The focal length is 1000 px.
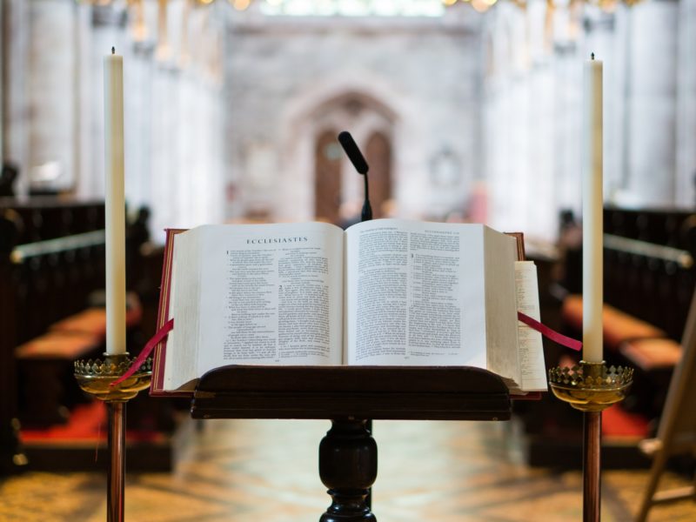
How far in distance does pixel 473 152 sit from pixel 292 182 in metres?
4.53

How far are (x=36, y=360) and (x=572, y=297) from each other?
4745mm

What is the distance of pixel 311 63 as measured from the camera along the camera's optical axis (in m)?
24.0

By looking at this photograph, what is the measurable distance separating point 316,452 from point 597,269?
4137mm

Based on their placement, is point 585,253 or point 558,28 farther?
point 558,28

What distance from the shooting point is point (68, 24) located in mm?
12031

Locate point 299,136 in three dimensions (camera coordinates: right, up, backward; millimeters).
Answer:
(-1211, 3131, -25141)

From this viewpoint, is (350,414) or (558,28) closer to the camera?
(350,414)

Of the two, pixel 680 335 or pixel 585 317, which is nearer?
pixel 585 317

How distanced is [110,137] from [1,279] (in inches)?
143

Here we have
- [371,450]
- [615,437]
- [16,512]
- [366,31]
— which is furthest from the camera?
[366,31]

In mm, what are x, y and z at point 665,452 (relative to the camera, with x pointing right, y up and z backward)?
(1194, -720, -3764)

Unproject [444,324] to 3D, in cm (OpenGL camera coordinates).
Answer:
(17, -11, -178)

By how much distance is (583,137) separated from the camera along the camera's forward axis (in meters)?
1.87

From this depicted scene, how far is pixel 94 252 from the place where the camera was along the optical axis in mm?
8188

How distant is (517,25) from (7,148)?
11344 mm

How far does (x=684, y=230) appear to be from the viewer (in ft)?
17.9

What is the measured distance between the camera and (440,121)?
78.7ft

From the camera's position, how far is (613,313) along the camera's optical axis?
24.5ft

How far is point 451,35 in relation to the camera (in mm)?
23938

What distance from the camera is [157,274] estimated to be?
5641 mm

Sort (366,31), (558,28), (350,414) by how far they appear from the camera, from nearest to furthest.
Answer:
1. (350,414)
2. (558,28)
3. (366,31)

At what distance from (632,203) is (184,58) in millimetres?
6837
